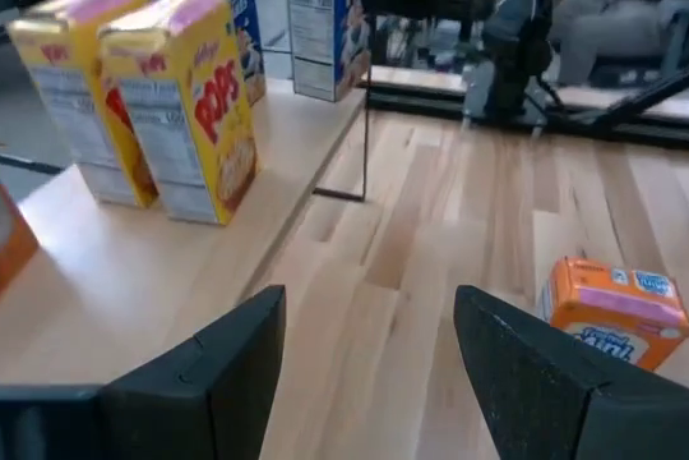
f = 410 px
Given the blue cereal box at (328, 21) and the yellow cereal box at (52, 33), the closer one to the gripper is the yellow cereal box.
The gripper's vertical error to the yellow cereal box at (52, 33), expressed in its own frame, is 3.2 inches up.
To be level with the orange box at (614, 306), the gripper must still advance 5.1 inches.
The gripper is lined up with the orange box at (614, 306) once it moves 6.4 inches right and 2.9 inches down.
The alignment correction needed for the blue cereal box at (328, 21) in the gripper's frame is 0.7 inches left and 3.9 inches up.
